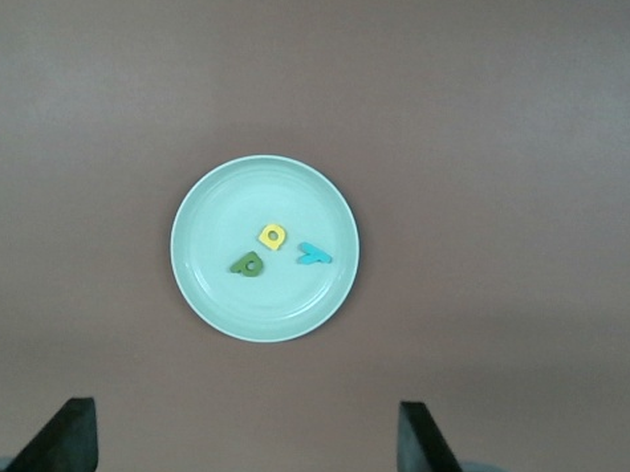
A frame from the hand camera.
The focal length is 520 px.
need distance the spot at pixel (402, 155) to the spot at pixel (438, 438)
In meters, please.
0.452 m
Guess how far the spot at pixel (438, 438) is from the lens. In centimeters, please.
12.9 cm
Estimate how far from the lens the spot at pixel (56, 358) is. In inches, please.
22.5 in
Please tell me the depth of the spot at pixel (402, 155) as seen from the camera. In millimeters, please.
555 mm
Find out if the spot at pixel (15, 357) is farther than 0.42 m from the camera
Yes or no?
yes
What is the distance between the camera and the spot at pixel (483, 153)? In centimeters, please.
55.7 cm
